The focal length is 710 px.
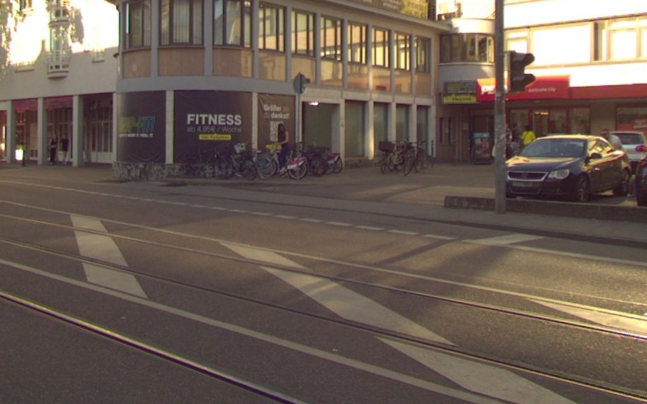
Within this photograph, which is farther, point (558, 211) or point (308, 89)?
point (308, 89)

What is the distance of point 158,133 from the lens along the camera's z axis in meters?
22.6

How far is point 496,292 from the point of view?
10859mm

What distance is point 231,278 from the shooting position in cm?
1159

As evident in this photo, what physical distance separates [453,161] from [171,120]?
1702 cm

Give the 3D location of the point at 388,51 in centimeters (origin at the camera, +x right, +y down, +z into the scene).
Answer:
(268, -616, 2992)

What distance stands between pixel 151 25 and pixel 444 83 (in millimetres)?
17798

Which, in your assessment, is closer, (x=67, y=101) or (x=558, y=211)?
(x=558, y=211)

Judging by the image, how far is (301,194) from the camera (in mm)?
22319

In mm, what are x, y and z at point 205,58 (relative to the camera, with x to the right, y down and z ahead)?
(-3834, -4526, 22462)

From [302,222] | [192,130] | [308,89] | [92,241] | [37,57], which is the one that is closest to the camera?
[92,241]

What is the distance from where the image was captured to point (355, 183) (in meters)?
29.1

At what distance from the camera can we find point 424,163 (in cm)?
3341

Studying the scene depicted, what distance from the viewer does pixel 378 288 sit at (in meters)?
11.0

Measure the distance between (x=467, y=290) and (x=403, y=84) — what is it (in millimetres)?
21890

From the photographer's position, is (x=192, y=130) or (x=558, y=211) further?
(x=192, y=130)

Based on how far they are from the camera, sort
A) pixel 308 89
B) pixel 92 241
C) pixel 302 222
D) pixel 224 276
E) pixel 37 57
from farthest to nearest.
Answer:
pixel 37 57, pixel 308 89, pixel 302 222, pixel 92 241, pixel 224 276

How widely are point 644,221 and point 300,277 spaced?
680cm

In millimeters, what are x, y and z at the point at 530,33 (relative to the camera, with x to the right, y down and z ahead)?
(9439, -7615, 33436)

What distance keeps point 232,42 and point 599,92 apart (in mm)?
17113

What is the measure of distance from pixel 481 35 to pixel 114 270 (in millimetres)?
26767

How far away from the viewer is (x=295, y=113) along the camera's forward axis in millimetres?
21266

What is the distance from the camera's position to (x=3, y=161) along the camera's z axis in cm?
4380
